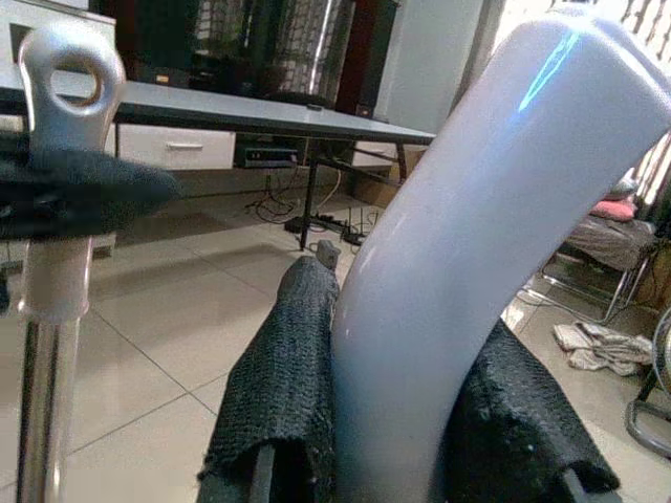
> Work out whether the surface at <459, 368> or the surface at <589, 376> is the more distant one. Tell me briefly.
The surface at <589, 376>, by depth.
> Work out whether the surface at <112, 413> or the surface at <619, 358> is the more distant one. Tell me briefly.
The surface at <619, 358>, by depth.
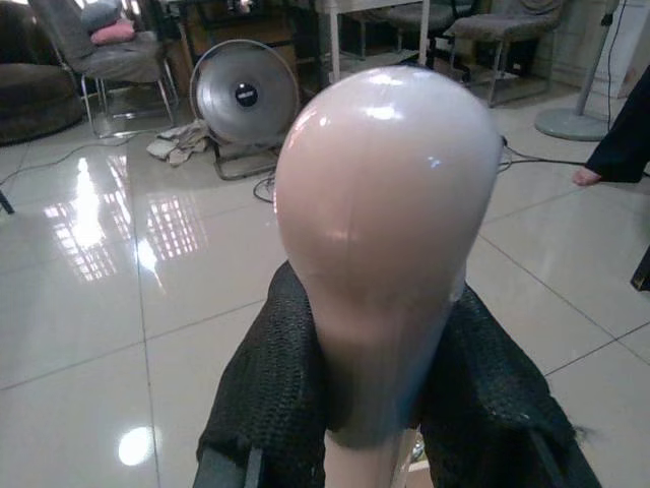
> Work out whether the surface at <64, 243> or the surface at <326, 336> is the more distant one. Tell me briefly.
The surface at <64, 243>, by depth.
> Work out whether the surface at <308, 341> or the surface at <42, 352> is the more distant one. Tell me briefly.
The surface at <42, 352>, by depth.
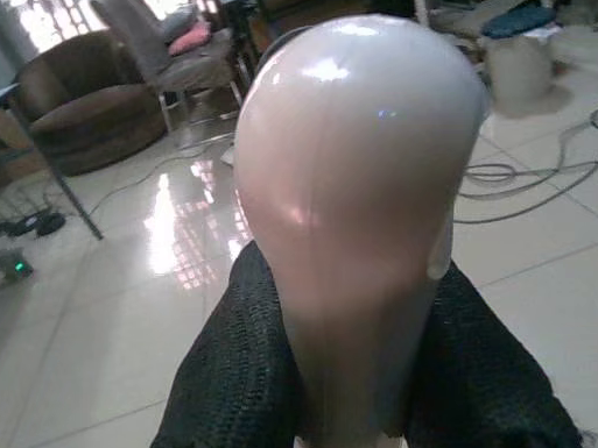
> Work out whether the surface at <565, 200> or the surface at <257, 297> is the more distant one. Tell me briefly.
The surface at <565, 200>, by depth.
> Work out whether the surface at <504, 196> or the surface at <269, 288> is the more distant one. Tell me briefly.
The surface at <504, 196>, by depth.
